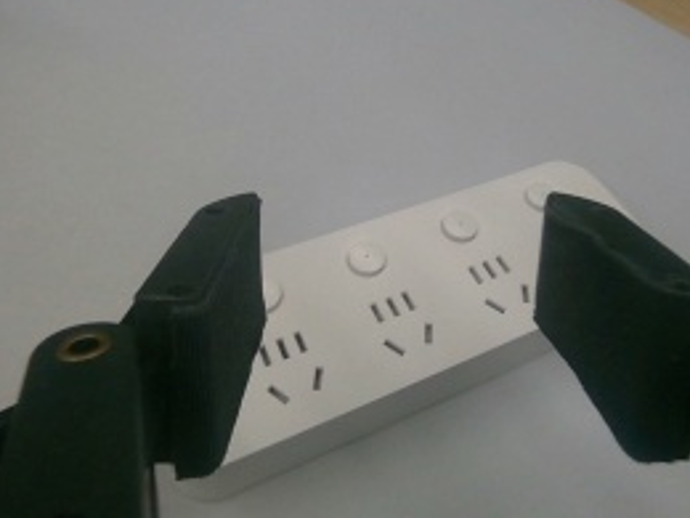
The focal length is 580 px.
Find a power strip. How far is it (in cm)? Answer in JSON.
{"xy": [399, 296], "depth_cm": 21.0}
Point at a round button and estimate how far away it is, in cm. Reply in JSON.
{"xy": [364, 256], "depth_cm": 21.8}
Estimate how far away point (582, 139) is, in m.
0.32
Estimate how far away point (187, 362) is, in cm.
6.9
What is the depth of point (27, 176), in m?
0.27
